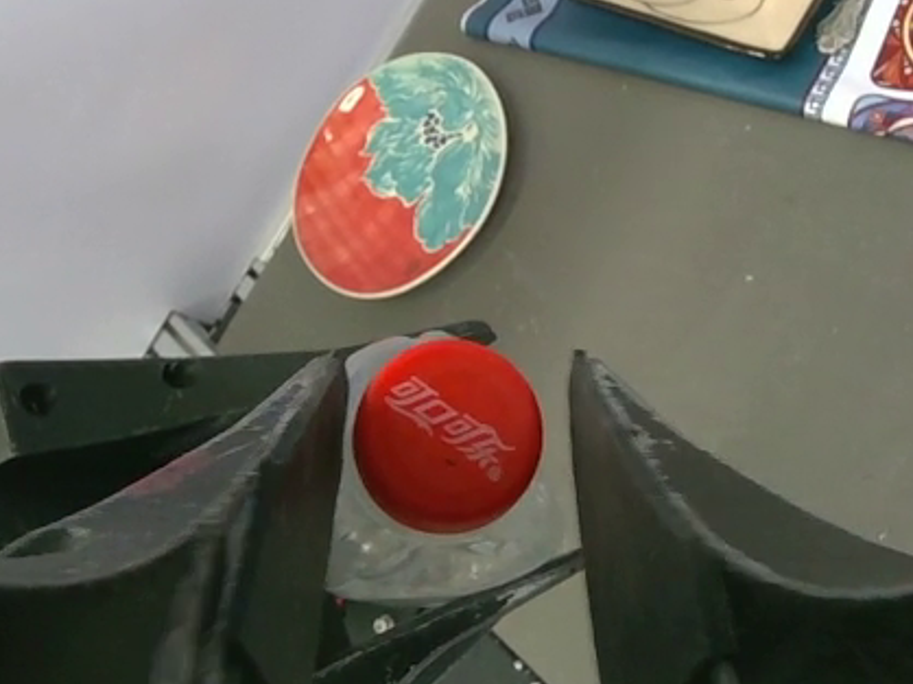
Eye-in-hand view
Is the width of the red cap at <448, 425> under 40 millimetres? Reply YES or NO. YES
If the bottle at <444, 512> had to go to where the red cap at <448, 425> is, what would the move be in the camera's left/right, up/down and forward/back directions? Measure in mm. 1 to the right / 13 up / 2 forward
